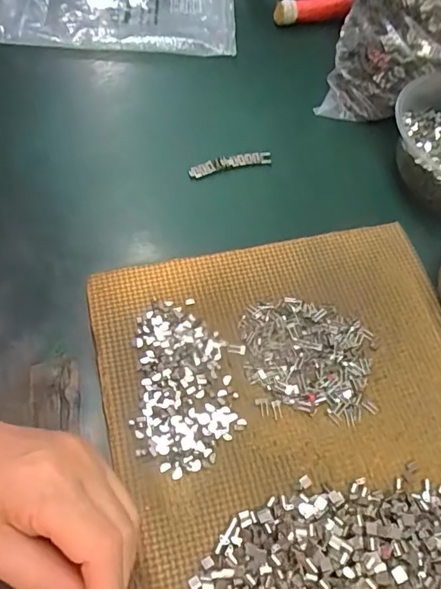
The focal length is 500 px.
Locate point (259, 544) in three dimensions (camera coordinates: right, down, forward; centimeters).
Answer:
(2.3, 14.5, 29.3)

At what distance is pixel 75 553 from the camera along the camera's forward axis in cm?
22.0

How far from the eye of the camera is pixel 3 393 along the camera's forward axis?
1.088ft

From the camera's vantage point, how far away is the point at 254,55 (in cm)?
51.8

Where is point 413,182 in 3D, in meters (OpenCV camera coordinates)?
(0.166, -0.096, 0.432)

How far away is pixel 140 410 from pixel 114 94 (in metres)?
0.31

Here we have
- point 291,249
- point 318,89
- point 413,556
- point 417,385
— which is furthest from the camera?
point 318,89

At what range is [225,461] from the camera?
321 millimetres

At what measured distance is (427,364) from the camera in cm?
36.9

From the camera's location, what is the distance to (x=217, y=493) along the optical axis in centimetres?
31.1

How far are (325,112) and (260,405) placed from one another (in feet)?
1.00

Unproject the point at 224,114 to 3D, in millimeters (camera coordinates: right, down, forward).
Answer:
(3, -167, 459)

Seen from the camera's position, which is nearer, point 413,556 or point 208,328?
point 413,556

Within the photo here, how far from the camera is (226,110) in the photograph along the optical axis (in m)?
0.46

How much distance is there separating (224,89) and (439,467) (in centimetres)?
36.6

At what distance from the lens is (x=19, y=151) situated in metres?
0.45

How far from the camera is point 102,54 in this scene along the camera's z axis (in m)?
0.50

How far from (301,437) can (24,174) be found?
0.32m

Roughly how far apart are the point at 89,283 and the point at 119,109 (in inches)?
7.78

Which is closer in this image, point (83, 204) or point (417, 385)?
point (417, 385)

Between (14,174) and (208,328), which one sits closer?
(208,328)

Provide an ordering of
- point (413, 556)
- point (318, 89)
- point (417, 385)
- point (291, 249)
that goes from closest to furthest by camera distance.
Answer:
1. point (413, 556)
2. point (417, 385)
3. point (291, 249)
4. point (318, 89)

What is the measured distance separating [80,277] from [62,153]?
0.14 meters
